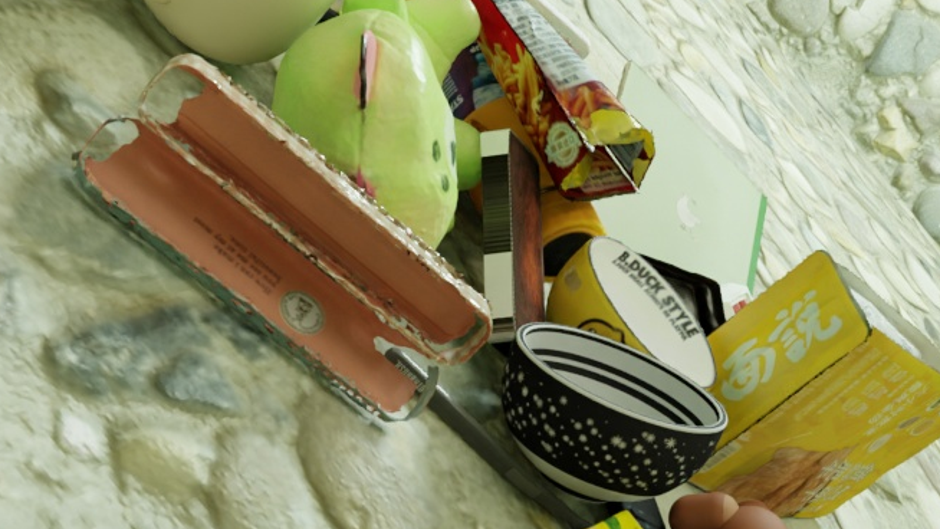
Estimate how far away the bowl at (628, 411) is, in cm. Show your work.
Edges: (508, 356), (709, 457)
Real span: about 11.9 cm
Span in pixels = sqrt((709 - 508)^2 + (457 - 356)^2) = 225 px
Focal length: about 1320 px
Distance from the camera = focal length * real span / span in pixels = 1320 * 11.9 / 225 = 69.8 cm
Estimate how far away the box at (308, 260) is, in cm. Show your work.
Edges: (107, 120), (435, 390)
Real span: about 18.6 cm
Span in pixels = sqrt((435 - 107)^2 + (390 - 120)^2) = 425 px
Distance from the camera = focal length * real span / span in pixels = 1320 * 18.6 / 425 = 57.8 cm
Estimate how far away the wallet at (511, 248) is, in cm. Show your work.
Edges: (500, 129), (510, 340)
Real span: about 12.1 cm
Span in pixels = sqrt((510 - 500)^2 + (340 - 129)^2) = 211 px
Distance from the camera = focal length * real span / span in pixels = 1320 * 12.1 / 211 = 75.7 cm
